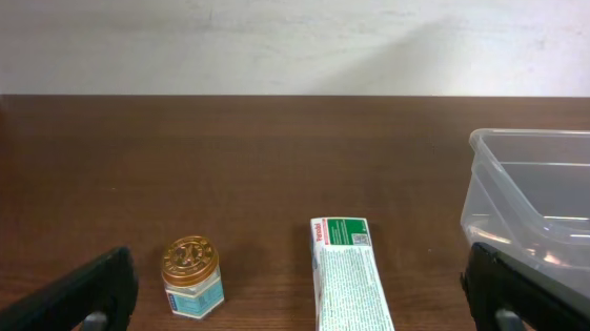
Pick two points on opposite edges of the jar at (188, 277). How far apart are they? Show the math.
Actual size ≈ 3.9 cm
Edges: (164, 281), (220, 274)
Apparent size = √((220 − 164)² + (281 − 274)²) = 56 px
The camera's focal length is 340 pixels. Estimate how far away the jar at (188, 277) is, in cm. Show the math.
Distance from the camera = focal length × actual size ÷ apparent size = 340 × 3.9 ÷ 56 = 23.7 cm
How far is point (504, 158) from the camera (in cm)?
31.7
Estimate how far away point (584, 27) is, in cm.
56.9
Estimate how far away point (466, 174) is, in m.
0.421
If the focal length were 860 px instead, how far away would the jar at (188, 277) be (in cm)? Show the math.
Distance from the camera = focal length × actual size ÷ apparent size = 860 × 3.9 ÷ 56 = 59.9 cm
